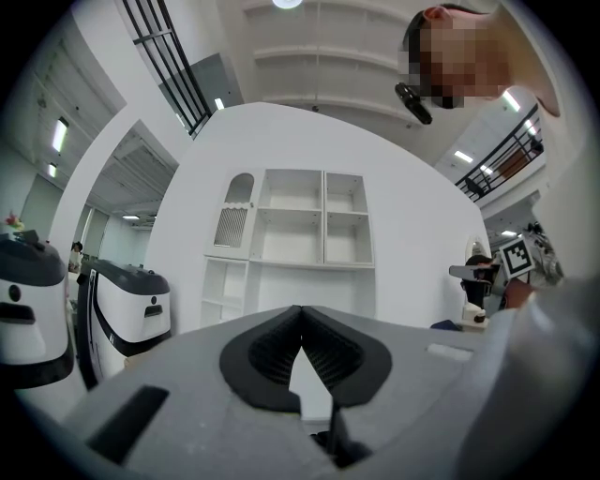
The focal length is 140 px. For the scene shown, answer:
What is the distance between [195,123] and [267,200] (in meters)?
2.15

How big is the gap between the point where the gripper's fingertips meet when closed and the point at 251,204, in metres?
0.82

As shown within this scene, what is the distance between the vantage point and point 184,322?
2.782 ft

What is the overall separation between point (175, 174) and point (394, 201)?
2.43m

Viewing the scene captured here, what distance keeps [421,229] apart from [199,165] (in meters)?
2.41

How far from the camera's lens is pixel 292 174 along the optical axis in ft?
3.20

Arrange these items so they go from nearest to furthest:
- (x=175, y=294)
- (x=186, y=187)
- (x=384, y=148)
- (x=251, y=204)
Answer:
(x=251, y=204) < (x=175, y=294) < (x=186, y=187) < (x=384, y=148)

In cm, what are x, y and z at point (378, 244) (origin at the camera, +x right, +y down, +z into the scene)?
(61.2, 5.3, 102.9)

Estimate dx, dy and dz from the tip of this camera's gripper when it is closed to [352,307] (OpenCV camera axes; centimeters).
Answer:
(35.6, 42.6, 77.6)

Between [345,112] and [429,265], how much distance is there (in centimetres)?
574.5

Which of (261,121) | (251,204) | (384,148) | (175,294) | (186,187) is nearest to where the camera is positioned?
(251,204)

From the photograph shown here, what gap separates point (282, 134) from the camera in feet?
4.65

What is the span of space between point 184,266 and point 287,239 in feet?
2.99

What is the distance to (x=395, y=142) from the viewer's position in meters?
3.74

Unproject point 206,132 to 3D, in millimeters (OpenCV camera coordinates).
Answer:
(-1351, -1523, 1554)

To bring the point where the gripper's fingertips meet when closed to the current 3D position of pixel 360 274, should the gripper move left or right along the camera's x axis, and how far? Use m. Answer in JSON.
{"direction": "right", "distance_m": 0.400}

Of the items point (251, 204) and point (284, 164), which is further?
point (284, 164)

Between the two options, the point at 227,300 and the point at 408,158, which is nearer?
the point at 227,300

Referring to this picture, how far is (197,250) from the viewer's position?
1.02 m

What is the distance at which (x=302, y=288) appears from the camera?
93.4 cm

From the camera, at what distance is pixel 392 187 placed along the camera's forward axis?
119.2 centimetres

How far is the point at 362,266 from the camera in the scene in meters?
0.72

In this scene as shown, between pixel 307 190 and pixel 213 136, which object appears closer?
pixel 307 190

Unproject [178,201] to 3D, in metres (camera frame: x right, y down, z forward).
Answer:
(-1.267, -0.381, 1.191)

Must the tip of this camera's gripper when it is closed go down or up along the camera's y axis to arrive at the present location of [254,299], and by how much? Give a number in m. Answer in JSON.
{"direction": "down", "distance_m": 0.336}

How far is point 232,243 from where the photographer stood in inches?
30.25

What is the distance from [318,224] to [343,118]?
5.17 m
